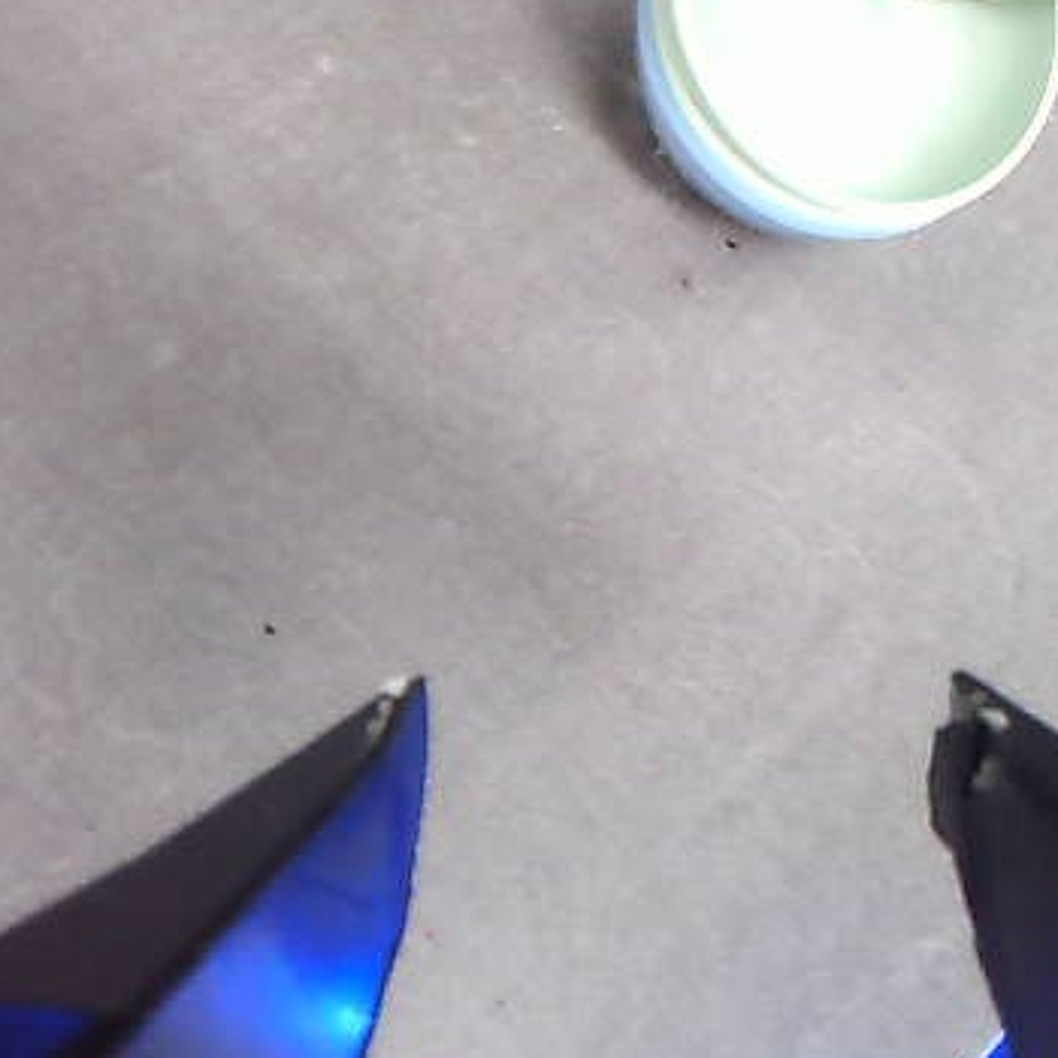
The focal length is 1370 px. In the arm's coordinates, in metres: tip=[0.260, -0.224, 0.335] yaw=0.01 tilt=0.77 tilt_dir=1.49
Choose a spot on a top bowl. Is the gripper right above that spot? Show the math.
Top bowl: at (875, 98)
Going straight down, the gripper lands at: (599, 944)
Gap right in the picture ≈ 0.094 m
Gap up in the picture ≈ 0.282 m
Picture right, in the arm's axes = (cos(yaw), sin(yaw)) = (cos(0.01), sin(0.01)) = (1.000, 0.010)
Picture up, in the arm's axes = (-sin(yaw), cos(yaw)) = (-0.010, 1.000)
Move = gap right × picture right + gap up × picture up = 0.094 × (1.000, 0.010) + 0.282 × (-0.010, 1.000) = (0.091, 0.283) m
Goal = tip + move = (0.260, -0.224) + (0.091, 0.283) = (0.351, 0.059) m
Distance to move = √(0.091² + 0.283²) = 0.297 m
Lined up (within 0.02 m)? 0.297 ≥ 0.02, so no
